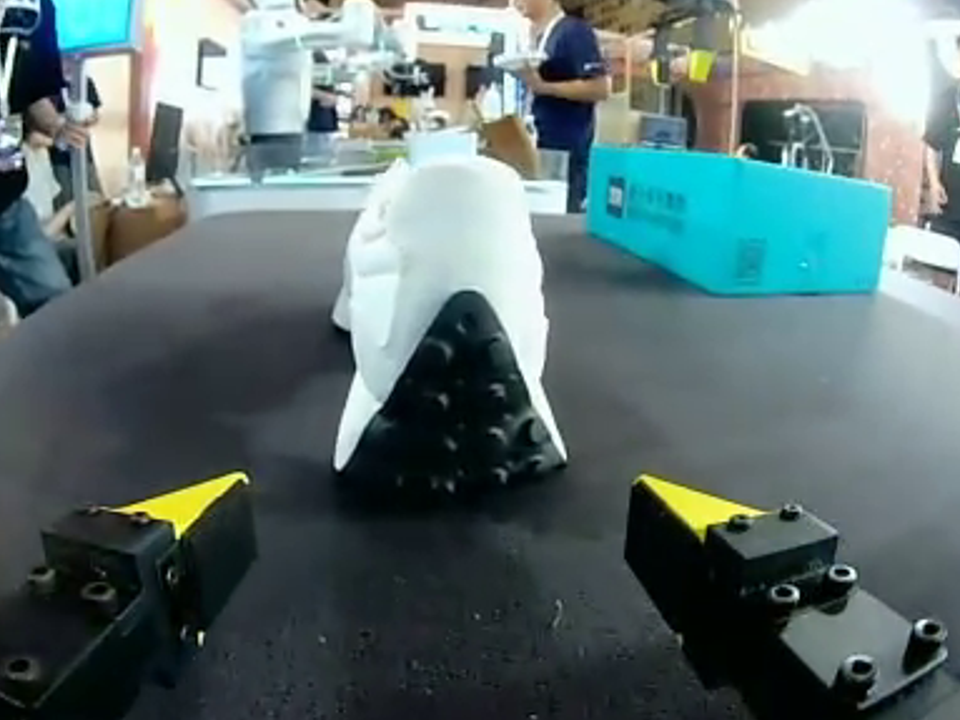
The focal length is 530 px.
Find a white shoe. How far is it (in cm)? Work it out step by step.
Pixel: (447, 410)
Opposite edges: (449, 159), (449, 490)
Apparent span = 490 - 159 = 331 px
Real span ~ 11.5 cm
Depth = focal length * real span / apparent span = 530 * 11.5 / 331 = 18.4 cm
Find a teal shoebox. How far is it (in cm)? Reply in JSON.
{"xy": [738, 227], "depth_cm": 46.1}
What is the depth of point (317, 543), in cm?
16.5
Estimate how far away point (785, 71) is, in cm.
484.2
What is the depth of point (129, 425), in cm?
22.2
